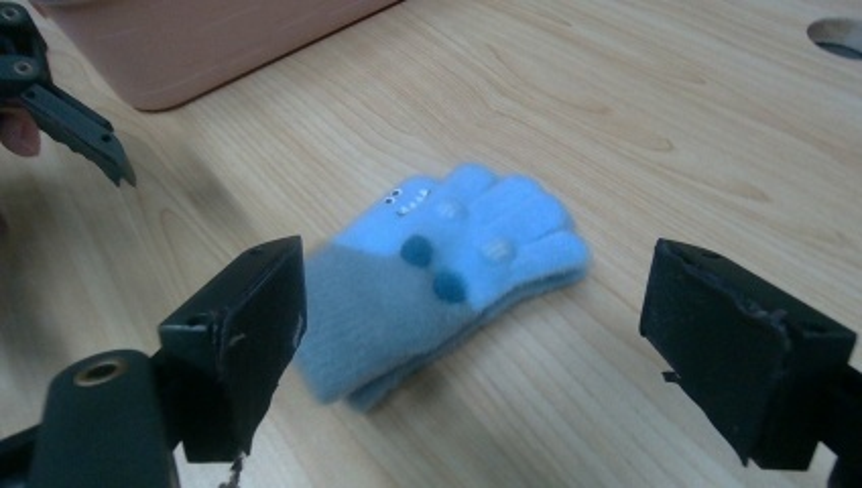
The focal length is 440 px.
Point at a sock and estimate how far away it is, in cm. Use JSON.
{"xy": [464, 245], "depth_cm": 18.0}
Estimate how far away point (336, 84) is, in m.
0.285
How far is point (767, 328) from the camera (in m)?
0.065
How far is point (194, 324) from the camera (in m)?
0.064
